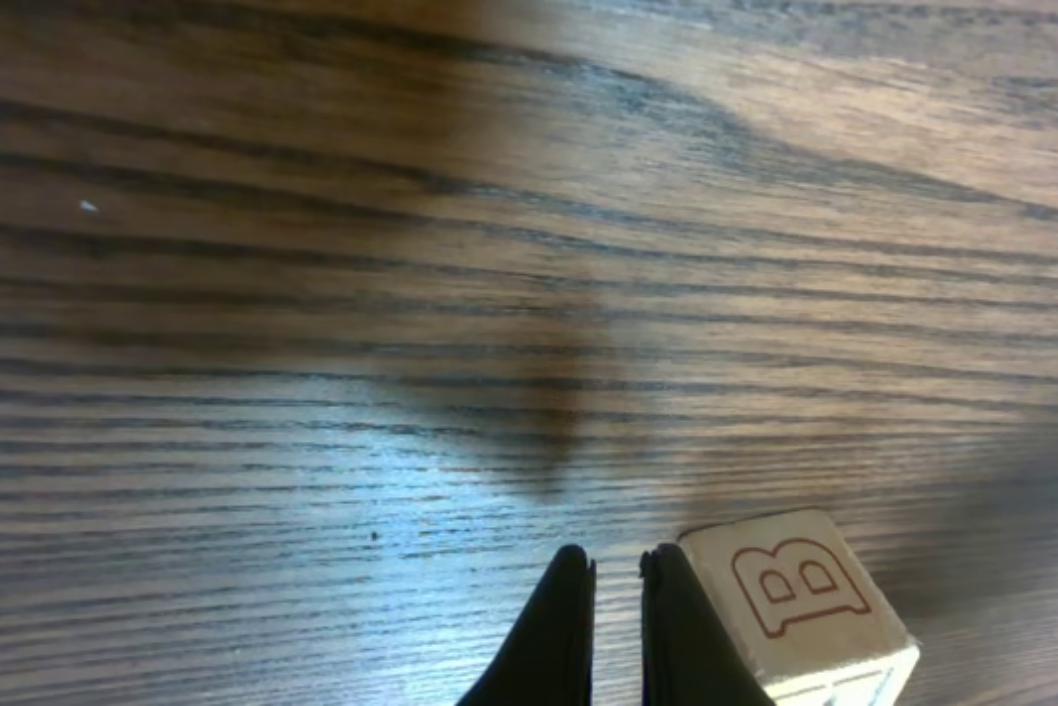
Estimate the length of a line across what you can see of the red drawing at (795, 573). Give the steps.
True size ≈ 1.5 cm
Edges: (787, 540), (808, 619)
Size in pixels = √((808 - 787)² + (619 - 540)²) = 82 px
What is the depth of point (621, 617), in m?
0.127
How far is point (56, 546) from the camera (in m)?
0.085
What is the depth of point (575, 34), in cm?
6.7
